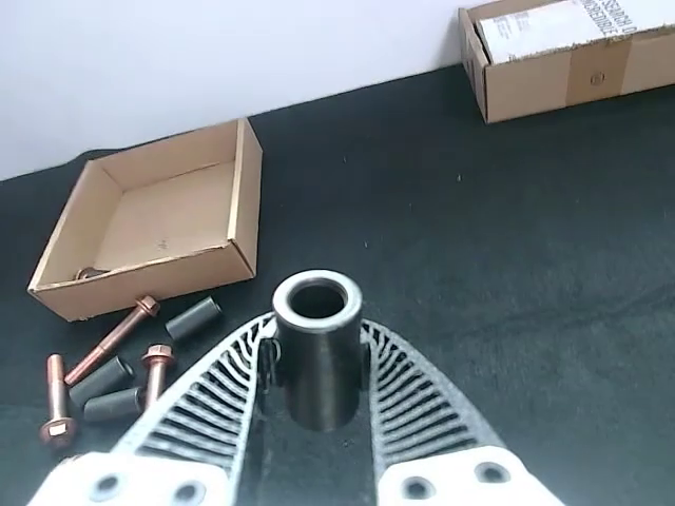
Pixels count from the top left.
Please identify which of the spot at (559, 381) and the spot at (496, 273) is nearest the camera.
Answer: the spot at (559, 381)
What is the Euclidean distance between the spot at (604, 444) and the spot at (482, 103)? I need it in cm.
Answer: 26.3 centimeters
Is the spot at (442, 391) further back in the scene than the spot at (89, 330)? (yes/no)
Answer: no
